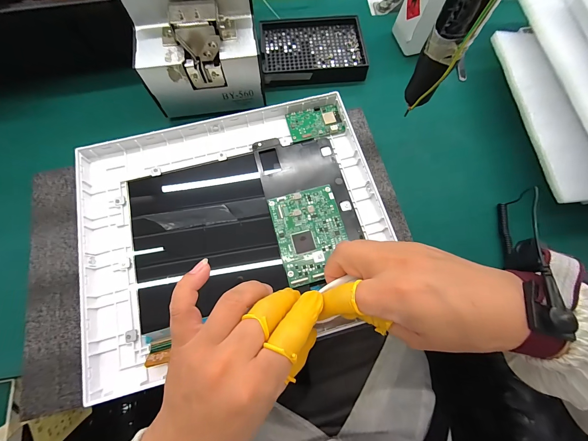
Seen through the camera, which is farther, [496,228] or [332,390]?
[332,390]

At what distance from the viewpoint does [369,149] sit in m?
0.312

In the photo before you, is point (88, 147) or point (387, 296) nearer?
point (387, 296)

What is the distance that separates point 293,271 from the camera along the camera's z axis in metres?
0.256

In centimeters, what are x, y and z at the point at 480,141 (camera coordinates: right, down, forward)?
(22.3, -9.5, 31.3)

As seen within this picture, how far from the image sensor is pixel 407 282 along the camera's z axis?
0.558 ft

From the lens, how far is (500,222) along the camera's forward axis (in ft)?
0.977

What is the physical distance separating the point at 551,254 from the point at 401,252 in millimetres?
94

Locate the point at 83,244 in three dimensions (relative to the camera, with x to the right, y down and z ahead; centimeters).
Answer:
(-21.0, 2.4, 26.1)

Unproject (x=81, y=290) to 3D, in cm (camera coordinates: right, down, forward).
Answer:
(-19.9, 6.5, 24.5)

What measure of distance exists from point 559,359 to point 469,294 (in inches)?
2.50

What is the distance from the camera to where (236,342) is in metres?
0.165

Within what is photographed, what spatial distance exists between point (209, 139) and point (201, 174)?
0.708 meters

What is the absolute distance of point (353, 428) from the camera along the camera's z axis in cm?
36.8

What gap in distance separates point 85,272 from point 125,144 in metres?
0.144

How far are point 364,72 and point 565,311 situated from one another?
12.77 inches

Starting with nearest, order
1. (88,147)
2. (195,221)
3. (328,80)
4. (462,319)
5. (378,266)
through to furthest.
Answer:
(462,319), (378,266), (88,147), (328,80), (195,221)

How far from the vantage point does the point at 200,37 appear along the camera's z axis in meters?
0.252

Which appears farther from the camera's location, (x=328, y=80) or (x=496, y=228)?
(x=328, y=80)

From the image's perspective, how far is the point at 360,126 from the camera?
1.055ft

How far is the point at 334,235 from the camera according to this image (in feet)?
0.876

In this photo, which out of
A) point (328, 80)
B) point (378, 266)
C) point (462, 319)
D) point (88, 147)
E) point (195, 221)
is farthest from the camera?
point (195, 221)

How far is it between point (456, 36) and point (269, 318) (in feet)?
0.803
